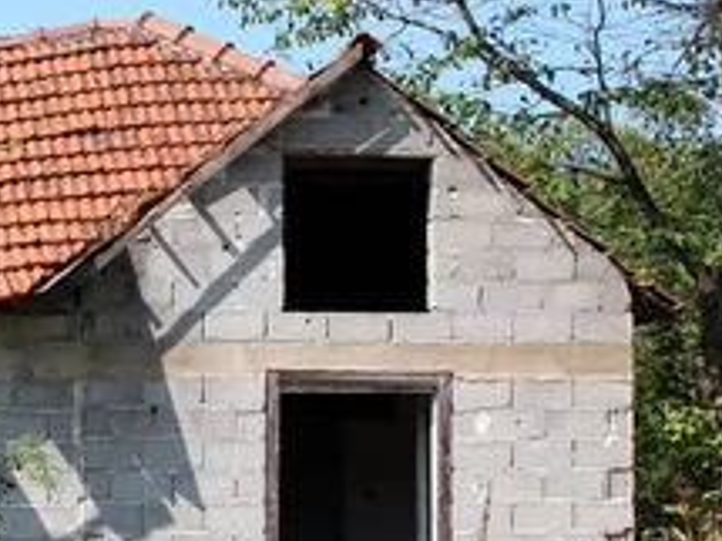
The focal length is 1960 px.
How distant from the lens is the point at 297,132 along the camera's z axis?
1348 centimetres

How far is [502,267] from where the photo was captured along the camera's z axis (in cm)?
1371

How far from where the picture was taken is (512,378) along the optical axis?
44.8ft

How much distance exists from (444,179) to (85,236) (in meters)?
2.51

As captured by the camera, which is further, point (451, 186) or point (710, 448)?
point (710, 448)

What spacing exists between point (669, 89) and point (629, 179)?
93 centimetres

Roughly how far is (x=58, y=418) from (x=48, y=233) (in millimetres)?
1288

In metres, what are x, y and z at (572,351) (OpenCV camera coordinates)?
(1.44, 0.56, 13.77)

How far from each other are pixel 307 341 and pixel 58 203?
2.03 m

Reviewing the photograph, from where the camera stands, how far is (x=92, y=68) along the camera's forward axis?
15.6 m

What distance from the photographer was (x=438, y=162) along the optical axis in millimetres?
13706

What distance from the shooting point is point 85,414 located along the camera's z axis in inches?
508

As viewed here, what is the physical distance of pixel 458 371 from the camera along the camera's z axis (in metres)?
13.6

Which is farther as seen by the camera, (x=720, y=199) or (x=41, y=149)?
(x=720, y=199)

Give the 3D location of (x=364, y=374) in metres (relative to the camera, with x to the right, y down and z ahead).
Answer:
(0.02, 0.71, 13.48)

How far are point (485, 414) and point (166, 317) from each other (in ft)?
7.56

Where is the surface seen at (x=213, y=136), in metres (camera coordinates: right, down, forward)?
(-1.11, -1.01, 14.76)

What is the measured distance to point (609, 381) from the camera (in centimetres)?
1381

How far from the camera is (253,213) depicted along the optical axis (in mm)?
13366

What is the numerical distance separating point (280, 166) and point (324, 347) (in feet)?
4.16
